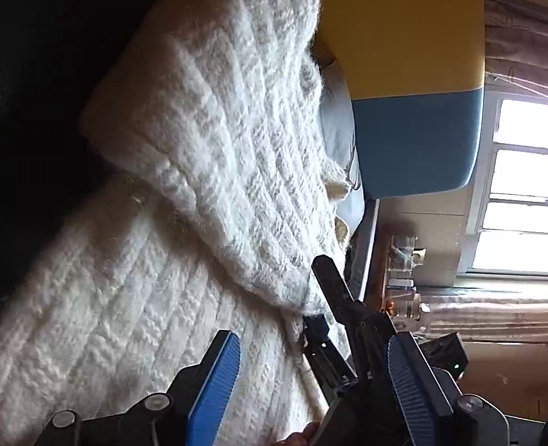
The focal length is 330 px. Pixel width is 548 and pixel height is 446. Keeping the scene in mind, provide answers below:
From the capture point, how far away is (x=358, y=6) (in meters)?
0.698

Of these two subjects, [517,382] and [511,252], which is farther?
[517,382]

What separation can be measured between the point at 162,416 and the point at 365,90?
930 millimetres

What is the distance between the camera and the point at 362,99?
87.4 cm

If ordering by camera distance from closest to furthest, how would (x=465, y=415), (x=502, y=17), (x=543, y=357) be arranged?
(x=465, y=415), (x=502, y=17), (x=543, y=357)

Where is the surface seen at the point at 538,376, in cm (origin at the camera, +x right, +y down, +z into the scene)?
(228.4, 132.7, 200.2)

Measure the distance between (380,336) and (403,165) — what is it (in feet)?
2.970

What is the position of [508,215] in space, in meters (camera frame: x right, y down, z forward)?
(1.170, -0.057, 1.381)

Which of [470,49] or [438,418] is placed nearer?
[438,418]

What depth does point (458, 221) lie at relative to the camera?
1448 mm

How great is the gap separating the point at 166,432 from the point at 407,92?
0.965 meters

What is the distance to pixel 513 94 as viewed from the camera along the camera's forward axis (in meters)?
0.987

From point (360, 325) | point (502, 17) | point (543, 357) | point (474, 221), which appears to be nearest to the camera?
point (360, 325)

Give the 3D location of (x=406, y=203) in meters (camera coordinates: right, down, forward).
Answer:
(0.608, -0.094, 1.455)

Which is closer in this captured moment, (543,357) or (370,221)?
(370,221)

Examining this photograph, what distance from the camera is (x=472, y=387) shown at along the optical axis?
7.859 ft

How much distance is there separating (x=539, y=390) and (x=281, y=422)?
3441 millimetres

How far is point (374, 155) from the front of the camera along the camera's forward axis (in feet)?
3.263

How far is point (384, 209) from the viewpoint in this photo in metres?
1.500

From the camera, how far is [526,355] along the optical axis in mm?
1892

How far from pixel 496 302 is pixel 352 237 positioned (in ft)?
3.712

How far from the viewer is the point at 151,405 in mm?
75

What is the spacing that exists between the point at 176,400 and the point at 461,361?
0.261 m
